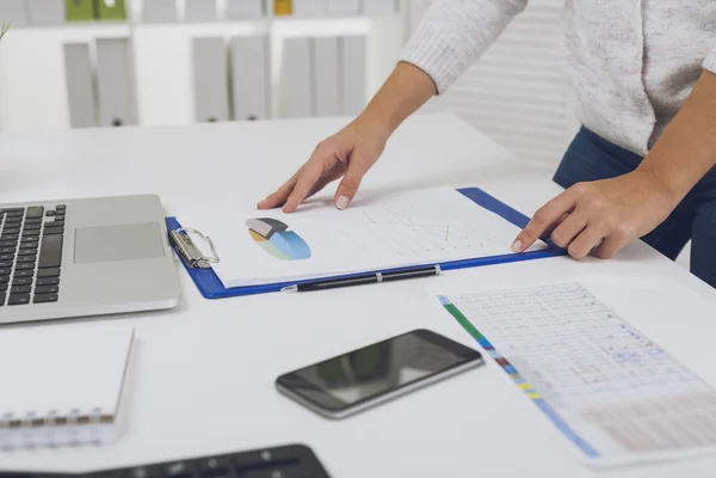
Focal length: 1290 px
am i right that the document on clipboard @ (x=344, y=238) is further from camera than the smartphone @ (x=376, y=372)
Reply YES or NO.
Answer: YES
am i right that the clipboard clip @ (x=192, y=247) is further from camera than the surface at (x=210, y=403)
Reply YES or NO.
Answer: YES
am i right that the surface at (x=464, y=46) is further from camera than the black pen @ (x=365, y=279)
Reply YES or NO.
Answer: YES
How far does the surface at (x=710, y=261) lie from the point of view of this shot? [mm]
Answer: Approximately 1219 millimeters.
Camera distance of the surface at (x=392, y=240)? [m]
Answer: Approximately 1.126 meters.
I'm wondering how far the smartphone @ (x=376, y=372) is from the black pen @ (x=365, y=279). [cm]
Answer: 16.2 centimeters or so.
